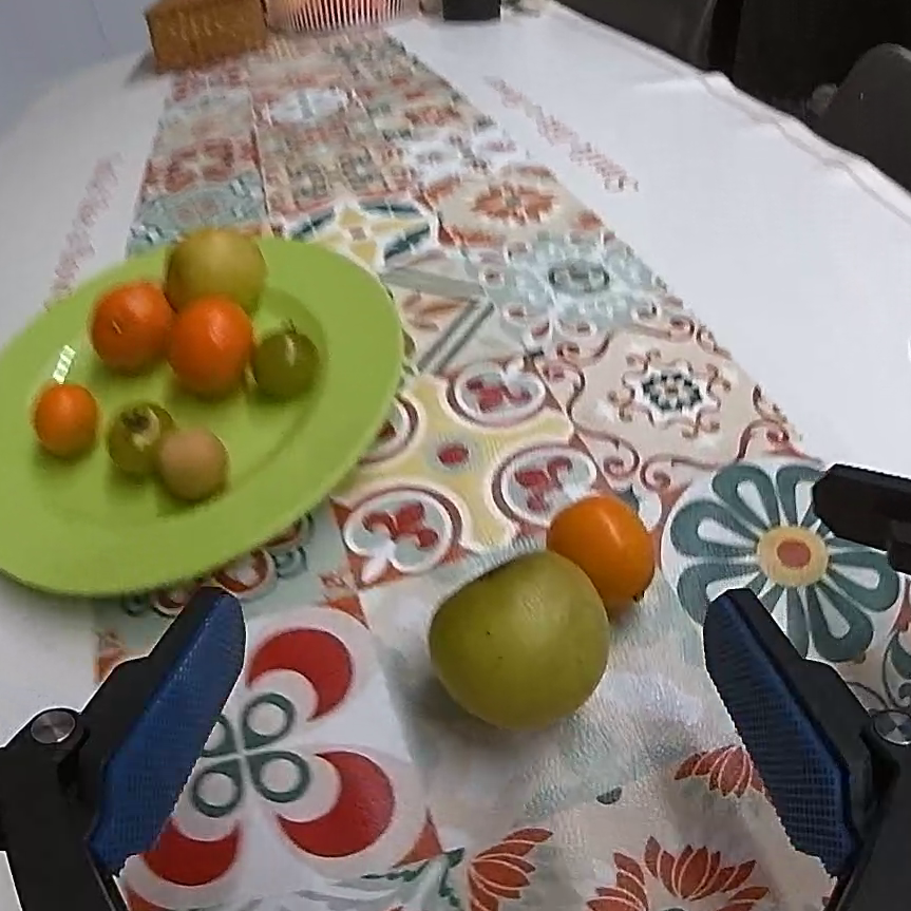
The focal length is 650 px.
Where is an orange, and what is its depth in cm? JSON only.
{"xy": [601, 533], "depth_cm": 19.1}
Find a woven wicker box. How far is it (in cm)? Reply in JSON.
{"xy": [208, 23], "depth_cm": 68.2}
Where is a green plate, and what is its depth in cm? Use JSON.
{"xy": [61, 524], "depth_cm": 21.2}
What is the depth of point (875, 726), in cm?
7.0
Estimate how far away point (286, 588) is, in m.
0.210
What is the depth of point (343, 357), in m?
0.269
